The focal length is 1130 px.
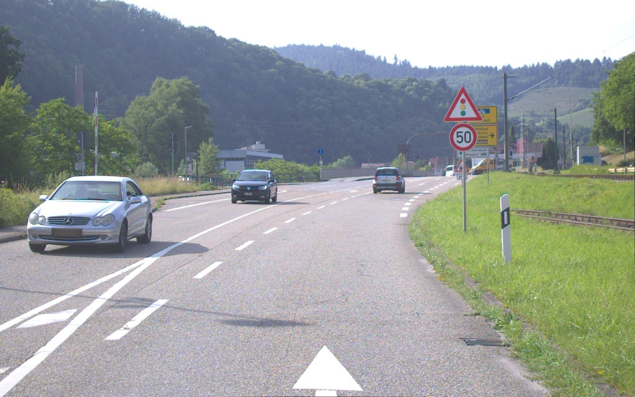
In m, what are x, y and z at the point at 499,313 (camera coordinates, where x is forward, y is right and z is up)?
(11.74, 1.91, -1.22)

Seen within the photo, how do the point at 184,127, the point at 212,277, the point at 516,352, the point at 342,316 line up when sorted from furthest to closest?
the point at 184,127 > the point at 212,277 > the point at 342,316 > the point at 516,352

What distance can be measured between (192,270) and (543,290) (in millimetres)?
5783

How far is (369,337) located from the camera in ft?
33.1

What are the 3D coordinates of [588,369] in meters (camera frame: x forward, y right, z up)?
(7.96, 1.92, -1.22)

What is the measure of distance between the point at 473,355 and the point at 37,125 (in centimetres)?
5647

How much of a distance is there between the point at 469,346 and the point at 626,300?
225 centimetres

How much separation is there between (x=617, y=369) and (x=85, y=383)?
3.59 metres

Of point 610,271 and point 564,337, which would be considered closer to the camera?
point 564,337

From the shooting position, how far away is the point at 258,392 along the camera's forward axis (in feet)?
24.6

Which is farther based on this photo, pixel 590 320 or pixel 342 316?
pixel 342 316

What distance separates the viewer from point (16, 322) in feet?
34.7

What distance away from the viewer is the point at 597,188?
1599 inches

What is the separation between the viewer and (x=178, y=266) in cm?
1672

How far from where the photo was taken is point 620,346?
26.8 ft

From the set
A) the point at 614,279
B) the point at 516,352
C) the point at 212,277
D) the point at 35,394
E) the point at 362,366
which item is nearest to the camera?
the point at 35,394

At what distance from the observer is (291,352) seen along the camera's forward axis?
9.18m

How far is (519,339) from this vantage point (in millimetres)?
10016

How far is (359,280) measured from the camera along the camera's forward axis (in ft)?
49.2

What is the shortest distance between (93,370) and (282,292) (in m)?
5.35

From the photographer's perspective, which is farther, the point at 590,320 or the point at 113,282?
the point at 113,282

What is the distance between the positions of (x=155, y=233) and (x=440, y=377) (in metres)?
16.9

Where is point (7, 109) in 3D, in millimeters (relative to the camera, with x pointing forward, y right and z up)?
(61343, -16669, 4563)
